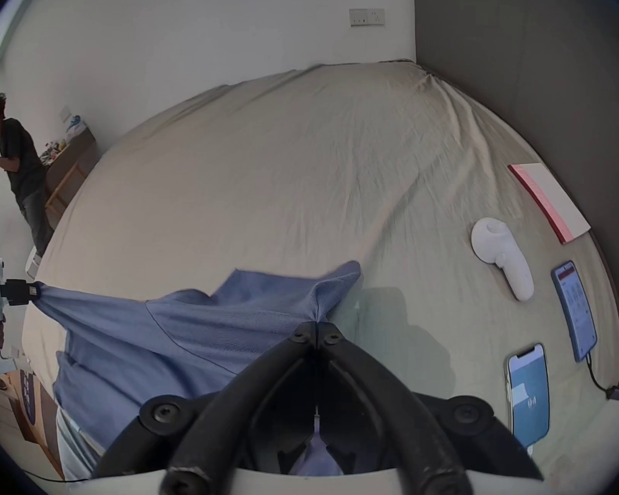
Give the depth of the spot at pixel (212, 113) relative to the camera.
Approx. 700 mm
What's the depth to the spot at pixel (295, 43)?
Approx. 763 mm
Which is farther out, the spot at pixel (385, 86) or the spot at pixel (153, 210)?
The spot at pixel (385, 86)
Say how far the spot at pixel (153, 210) is from the spot at pixel (295, 43).
Approx. 1032 mm
When you look at this photo, can you tell me which of the two, the spot at pixel (447, 105) or the spot at pixel (337, 266), is positioned farther away from the camera that took it?
The spot at pixel (447, 105)
